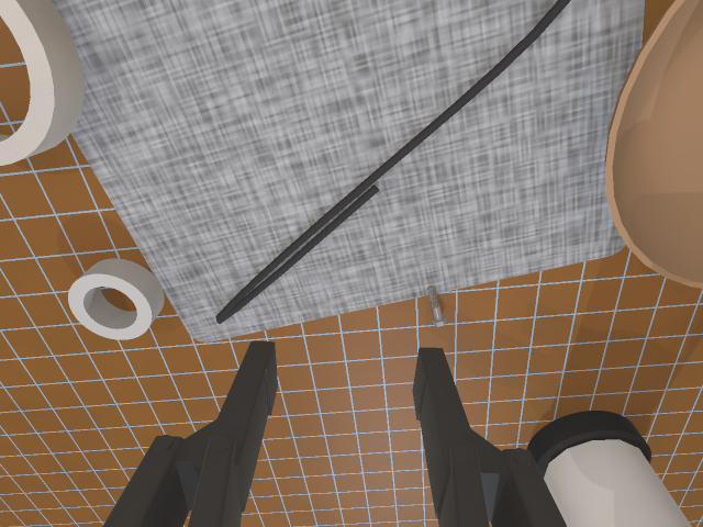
**Question:** Any idea how far the spot at (638, 8) is from the bolt @ (436, 309) in cm?
**Answer:** 18.4 cm

**Question:** Depth-wise, how much farther is the bolt @ (436, 309) than the spot at (638, 8) in cm?
**Answer:** 7.6 cm

**Question:** depth from camera for the spot at (260, 15)
(Unit: cm)
**Answer:** 19.2 cm

**Question:** what is distance of the spot at (328, 400) to the camera
(Unit: cm)
**Answer:** 31.8 cm

**Question:** Does the spot at (168, 236) or the spot at (185, 1) sit farther from the camera?
**Answer:** The spot at (168, 236)

**Question:** What's the camera's distance to the spot at (376, 104) in cm?
**Answer:** 21.1 cm

**Question:** what depth is the spot at (154, 108) at
(Unit: cm)
**Answer:** 21.2 cm

**Question:** Please determine how far apart the spot at (154, 108) and the spot at (260, 15) are. (Unit: cm)
**Answer:** 7.3 cm

